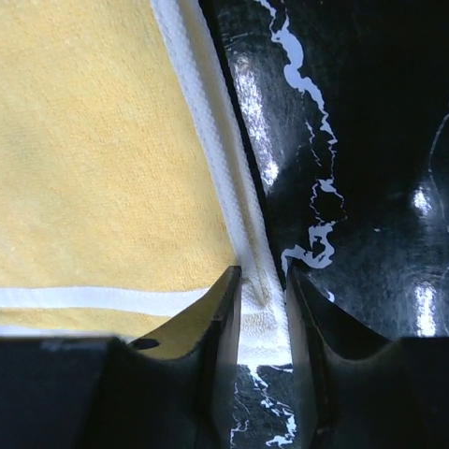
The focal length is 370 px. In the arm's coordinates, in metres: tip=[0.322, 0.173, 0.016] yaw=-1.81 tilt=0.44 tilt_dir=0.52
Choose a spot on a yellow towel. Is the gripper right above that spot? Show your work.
Yellow towel: pixel (77, 159)
Where the gripper would land: (263, 275)
Gap right in the picture ≈ -0.075 m
Gap up in the picture ≈ 0.043 m
Picture right, in the arm's axes = (cos(yaw), sin(yaw)) = (cos(-1.81), sin(-1.81)) = (-0.237, -0.972)
Picture up, in the arm's axes = (-sin(yaw), cos(yaw)) = (0.972, -0.237)
Move = gap right × picture right + gap up × picture up = -0.075 × (-0.237, -0.972) + 0.043 × (0.972, -0.237) = (0.060, 0.063) m
Target = tip + move = (0.322, 0.173) + (0.060, 0.063) = (0.382, 0.236) m
Distance to move = √(0.060² + 0.063²) = 0.087 m
Lined up (within 0.02 m)? 0.087 ≥ 0.02, so no
